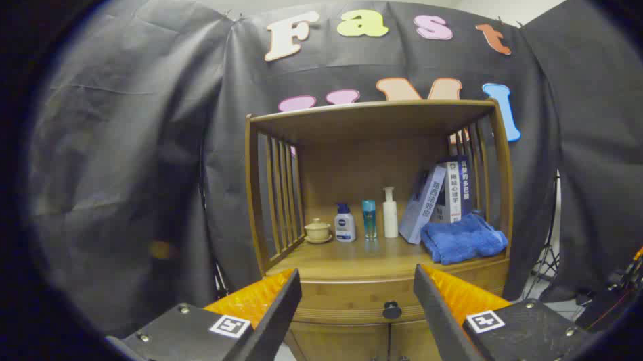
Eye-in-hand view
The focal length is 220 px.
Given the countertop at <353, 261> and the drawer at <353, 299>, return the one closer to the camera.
The drawer is nearer.

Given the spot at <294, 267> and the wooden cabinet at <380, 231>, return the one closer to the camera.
The spot at <294, 267> is nearer.

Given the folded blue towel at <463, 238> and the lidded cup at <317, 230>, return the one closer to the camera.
The folded blue towel is nearer.

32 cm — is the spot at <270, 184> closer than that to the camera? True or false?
False.

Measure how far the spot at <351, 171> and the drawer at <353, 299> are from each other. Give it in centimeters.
Roughly 48.2 cm.

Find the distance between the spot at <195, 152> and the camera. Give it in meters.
Estimated at 0.750 m.

